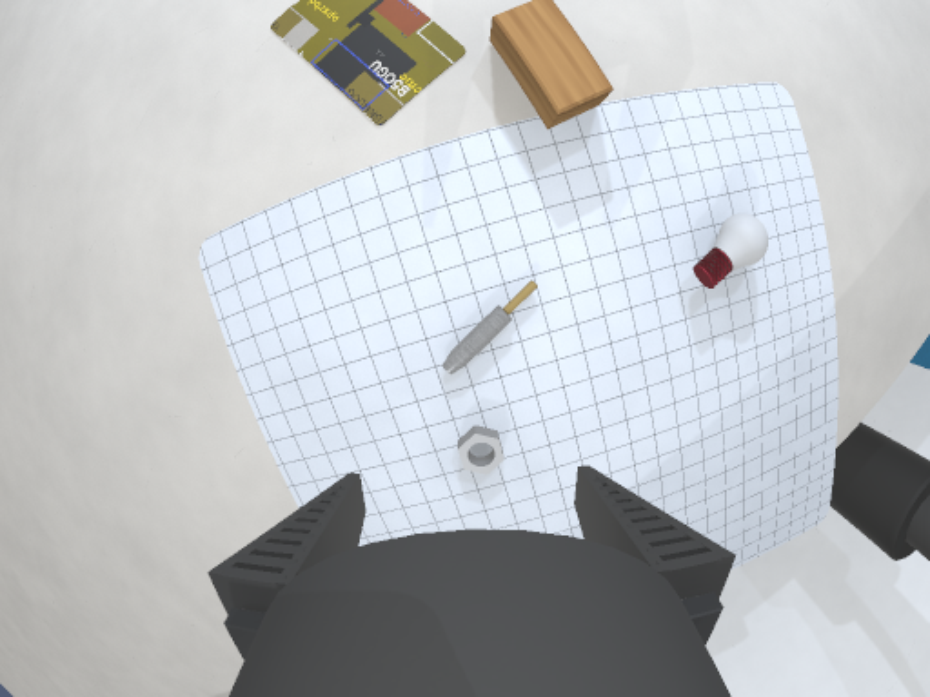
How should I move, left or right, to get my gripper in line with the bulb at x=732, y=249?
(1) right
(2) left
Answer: (1)
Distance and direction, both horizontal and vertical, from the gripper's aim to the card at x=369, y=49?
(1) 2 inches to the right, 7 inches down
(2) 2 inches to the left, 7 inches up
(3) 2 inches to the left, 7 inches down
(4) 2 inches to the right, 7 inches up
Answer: (2)
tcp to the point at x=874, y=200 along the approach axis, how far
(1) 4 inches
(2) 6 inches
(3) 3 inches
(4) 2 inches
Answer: (3)
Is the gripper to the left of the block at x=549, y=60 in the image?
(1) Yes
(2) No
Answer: (1)
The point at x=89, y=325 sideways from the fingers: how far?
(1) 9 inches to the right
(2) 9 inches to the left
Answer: (2)
